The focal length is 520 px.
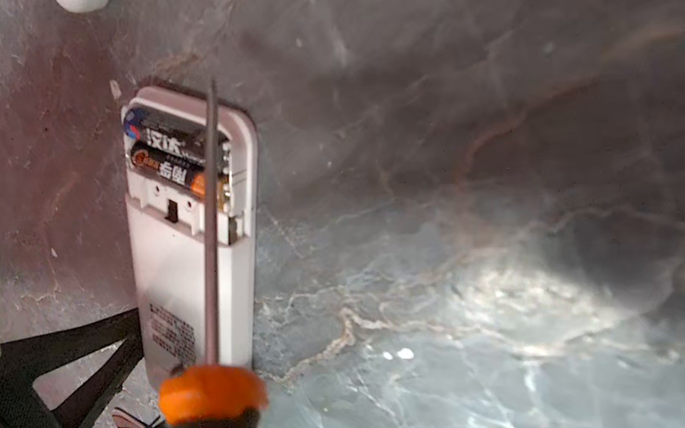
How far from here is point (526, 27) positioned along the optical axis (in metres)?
0.107

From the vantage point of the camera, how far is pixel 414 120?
124 millimetres

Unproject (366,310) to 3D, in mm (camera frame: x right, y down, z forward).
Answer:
(5, 25, 150)

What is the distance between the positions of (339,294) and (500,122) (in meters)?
0.063

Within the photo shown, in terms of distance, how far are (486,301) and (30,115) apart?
9.06 inches

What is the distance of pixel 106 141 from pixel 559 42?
0.167 meters

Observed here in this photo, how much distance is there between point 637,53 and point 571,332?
0.051 meters

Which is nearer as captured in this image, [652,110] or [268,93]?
[652,110]

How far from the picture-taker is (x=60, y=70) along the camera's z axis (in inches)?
8.12

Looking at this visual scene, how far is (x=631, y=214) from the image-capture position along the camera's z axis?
4.25 inches

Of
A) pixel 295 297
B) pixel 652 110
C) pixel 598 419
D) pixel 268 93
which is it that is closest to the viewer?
pixel 652 110

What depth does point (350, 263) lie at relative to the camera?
148 mm

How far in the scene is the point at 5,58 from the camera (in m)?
0.235

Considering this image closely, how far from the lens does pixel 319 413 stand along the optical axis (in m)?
0.178

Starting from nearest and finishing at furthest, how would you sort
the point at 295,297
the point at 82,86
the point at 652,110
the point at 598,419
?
the point at 652,110
the point at 598,419
the point at 295,297
the point at 82,86

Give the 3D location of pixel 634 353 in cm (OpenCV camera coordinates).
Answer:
(5.3, 2.5, 11.5)

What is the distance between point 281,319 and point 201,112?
6.9 cm

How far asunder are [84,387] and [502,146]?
18.7 centimetres

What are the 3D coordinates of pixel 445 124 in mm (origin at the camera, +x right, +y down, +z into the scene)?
(20, -17, 121)

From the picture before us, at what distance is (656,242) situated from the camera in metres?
0.107

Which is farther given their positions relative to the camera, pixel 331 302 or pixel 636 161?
pixel 331 302

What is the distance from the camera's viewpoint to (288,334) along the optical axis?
17.4 cm

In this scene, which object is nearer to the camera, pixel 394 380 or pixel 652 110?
pixel 652 110
